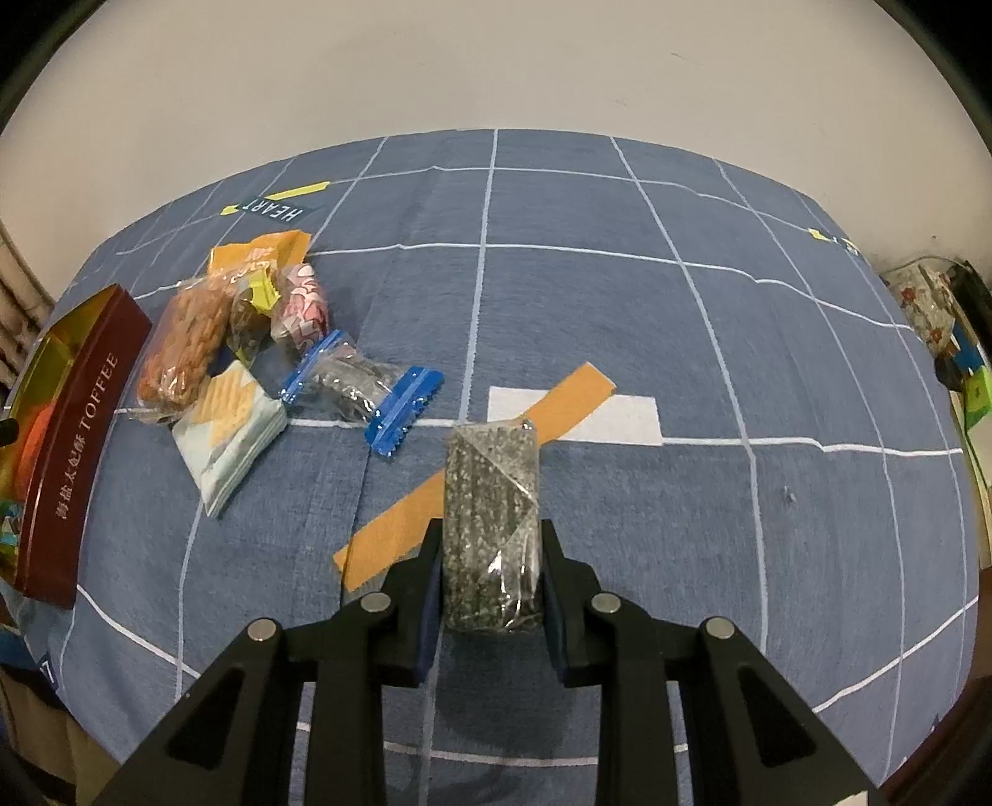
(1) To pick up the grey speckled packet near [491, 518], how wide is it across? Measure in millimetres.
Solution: 26 millimetres
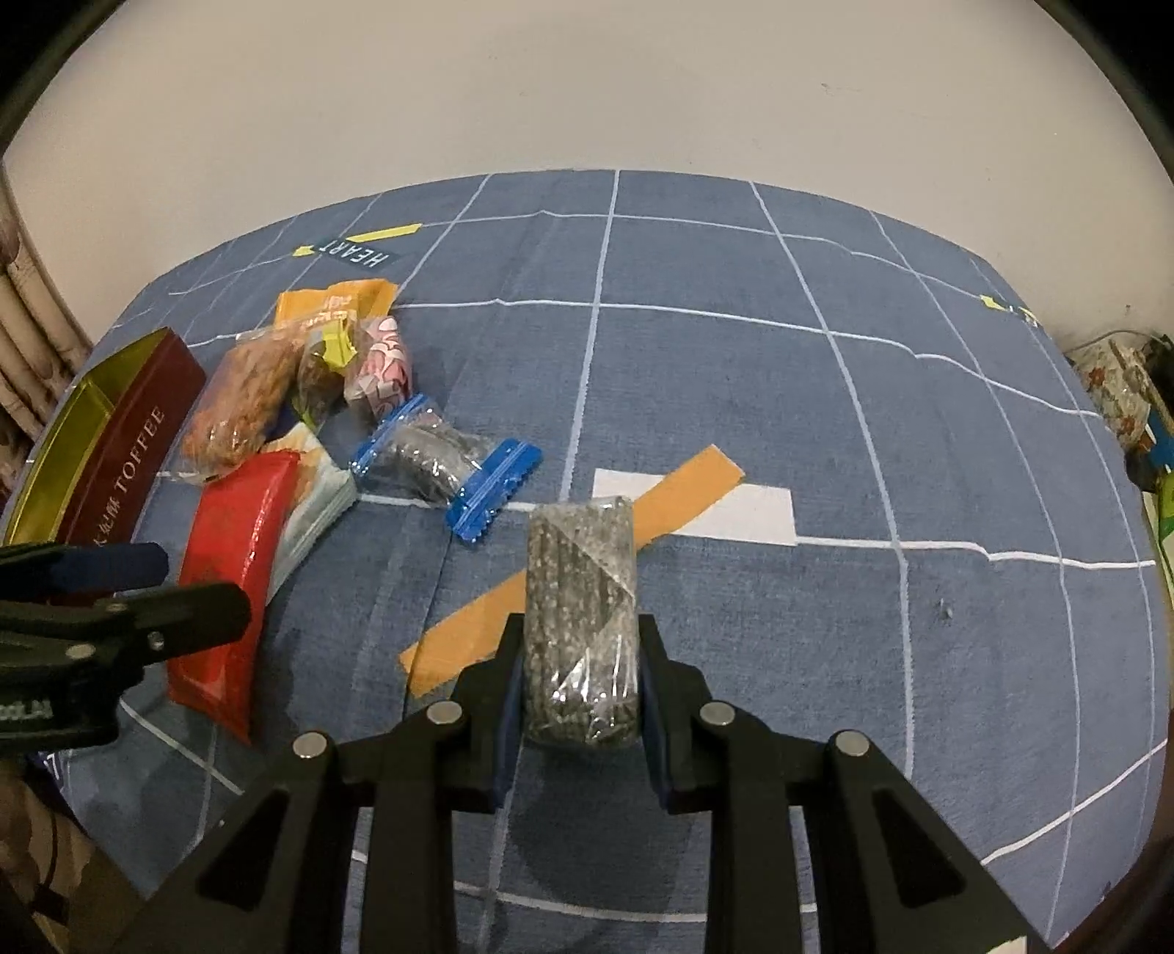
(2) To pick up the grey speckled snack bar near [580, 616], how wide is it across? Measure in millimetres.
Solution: 25 millimetres
